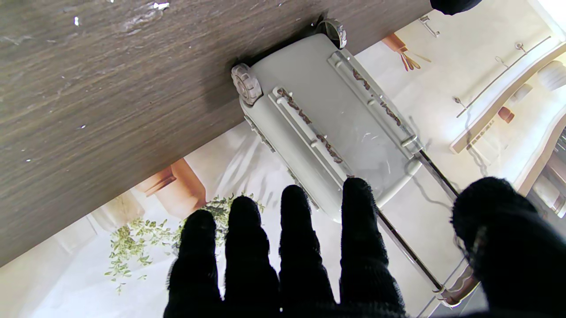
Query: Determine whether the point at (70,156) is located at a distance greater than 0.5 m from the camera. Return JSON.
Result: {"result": false}
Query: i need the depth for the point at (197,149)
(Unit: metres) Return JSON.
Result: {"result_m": 0.532}
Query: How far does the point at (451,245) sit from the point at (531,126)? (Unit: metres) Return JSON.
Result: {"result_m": 0.476}
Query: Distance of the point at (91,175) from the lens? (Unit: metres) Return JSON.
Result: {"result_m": 0.357}
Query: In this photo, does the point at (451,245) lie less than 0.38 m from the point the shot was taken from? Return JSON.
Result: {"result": false}
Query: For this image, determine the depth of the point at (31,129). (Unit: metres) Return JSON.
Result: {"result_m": 0.224}
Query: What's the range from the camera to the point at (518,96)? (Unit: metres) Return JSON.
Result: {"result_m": 0.711}
